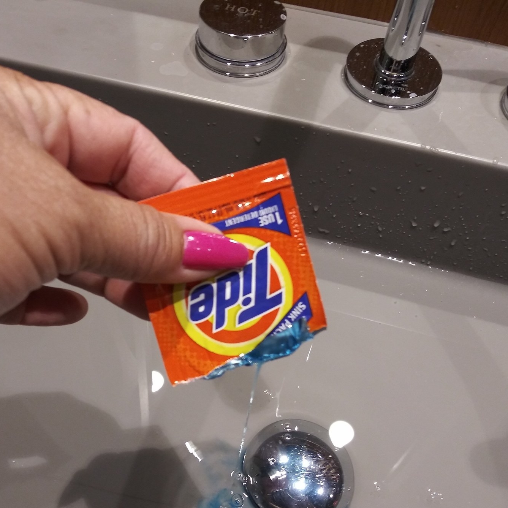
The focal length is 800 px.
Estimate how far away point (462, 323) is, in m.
0.454
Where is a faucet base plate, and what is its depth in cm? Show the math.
Pixel: (388, 84)
Edges: (345, 68), (437, 88)
Size in the image = sqrt((437 - 345)^2 + (88 - 68)^2) = 94 px
Real size ≈ 4.9 cm
Depth = focal length * real size / size in the image = 800 * 4.9 / 94 = 41.7 cm
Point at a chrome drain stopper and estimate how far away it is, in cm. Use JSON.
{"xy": [298, 475], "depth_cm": 42.4}
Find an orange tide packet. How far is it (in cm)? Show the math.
Pixel: (246, 292)
Edges: (211, 376), (275, 161)
Size in the image = sqrt((275 - 211)^2 + (376 - 161)^2) = 224 px
Real size ≈ 9.2 cm
Depth = focal length * real size / size in the image = 800 * 9.2 / 224 = 32.9 cm
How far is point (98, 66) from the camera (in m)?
0.425
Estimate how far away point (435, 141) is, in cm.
39.8
